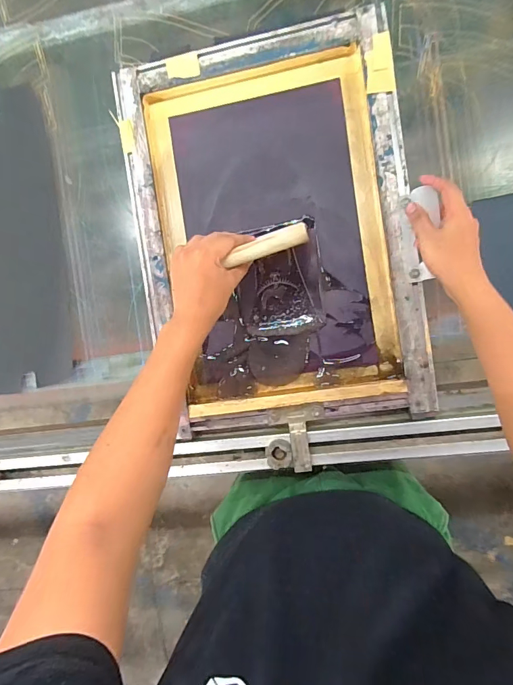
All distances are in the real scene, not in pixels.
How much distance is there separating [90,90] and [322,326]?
1.682 feet

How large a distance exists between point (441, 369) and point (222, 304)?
32.9 centimetres

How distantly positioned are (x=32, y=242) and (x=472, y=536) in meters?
1.466

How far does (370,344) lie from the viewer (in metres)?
0.565

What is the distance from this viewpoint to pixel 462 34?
513 mm

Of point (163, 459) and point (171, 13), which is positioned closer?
point (163, 459)

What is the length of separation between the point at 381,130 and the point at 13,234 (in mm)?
605

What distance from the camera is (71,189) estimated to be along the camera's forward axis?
62.4 centimetres

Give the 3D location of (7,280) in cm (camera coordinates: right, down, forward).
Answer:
(-43.0, -10.7, 67.6)

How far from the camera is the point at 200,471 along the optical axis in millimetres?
585

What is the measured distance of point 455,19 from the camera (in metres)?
0.510

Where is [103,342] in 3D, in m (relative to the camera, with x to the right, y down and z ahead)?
(-0.250, 0.000, 0.636)

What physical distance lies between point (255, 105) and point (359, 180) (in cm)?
18.9

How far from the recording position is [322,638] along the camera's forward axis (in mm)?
257

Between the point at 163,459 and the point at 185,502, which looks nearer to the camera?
the point at 163,459

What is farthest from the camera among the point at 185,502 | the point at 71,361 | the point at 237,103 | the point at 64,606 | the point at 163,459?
the point at 185,502

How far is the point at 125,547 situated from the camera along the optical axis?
0.327 m

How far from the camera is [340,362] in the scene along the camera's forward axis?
0.574 meters

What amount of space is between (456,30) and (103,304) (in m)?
0.638

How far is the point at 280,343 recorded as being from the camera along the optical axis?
1.934 feet

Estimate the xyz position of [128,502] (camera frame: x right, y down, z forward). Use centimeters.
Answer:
(-11.4, 14.2, 34.5)

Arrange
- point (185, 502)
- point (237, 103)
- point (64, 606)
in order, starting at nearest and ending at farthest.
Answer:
point (64, 606) → point (237, 103) → point (185, 502)

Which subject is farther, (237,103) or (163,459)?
(237,103)
